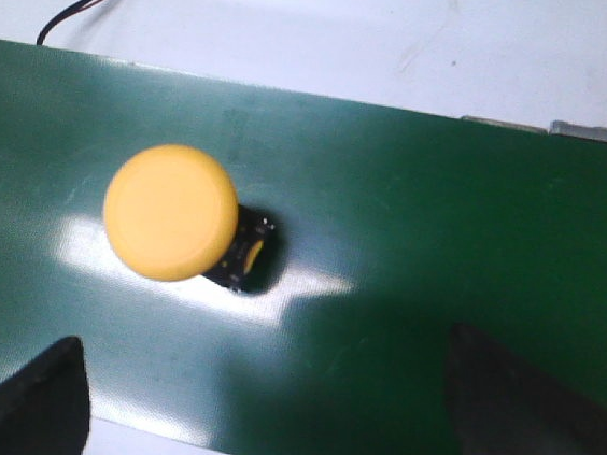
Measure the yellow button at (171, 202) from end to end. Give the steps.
True size ≈ 3.8 cm
Edges: (171, 144), (171, 281)
Size in the image = 281 - 144 = 137 px
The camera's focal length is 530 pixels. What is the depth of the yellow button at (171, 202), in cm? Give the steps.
Distance = focal length · true size / size in the image = 530 · 3.8 / 137 = 14.7 cm
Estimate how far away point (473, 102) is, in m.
0.280
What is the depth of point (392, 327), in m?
0.203
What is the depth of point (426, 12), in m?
0.292
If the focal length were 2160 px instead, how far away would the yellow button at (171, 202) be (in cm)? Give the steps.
Distance = focal length · true size / size in the image = 2160 · 3.8 / 137 = 59.9 cm
